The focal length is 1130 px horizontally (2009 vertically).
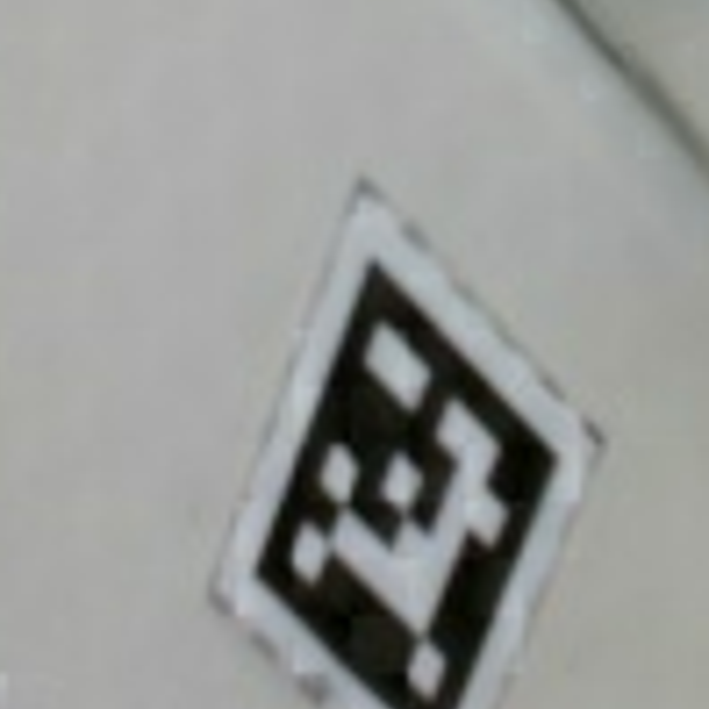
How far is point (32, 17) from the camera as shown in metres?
0.095

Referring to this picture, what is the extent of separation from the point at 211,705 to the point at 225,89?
0.032 metres

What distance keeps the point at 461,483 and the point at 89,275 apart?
0.110 feet

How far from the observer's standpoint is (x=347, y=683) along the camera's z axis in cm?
10.5

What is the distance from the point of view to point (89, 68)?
95 mm

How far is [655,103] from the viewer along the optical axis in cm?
9.5

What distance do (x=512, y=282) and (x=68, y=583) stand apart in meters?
0.042

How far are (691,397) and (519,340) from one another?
16 mm

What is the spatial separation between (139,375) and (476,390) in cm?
2.9

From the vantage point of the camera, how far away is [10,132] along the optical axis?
9.7 centimetres

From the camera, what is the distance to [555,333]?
0.319 ft

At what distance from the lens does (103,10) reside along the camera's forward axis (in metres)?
0.094

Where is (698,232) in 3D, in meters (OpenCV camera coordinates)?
(0.030, -0.006, 0.095)

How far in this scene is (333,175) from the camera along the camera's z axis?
9.6 centimetres

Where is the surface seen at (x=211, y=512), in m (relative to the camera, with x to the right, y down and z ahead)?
(-0.013, 0.008, 0.103)

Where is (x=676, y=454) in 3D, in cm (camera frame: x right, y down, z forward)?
(2.9, 0.5, 9.9)

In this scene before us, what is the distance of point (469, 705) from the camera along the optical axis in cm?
10.5
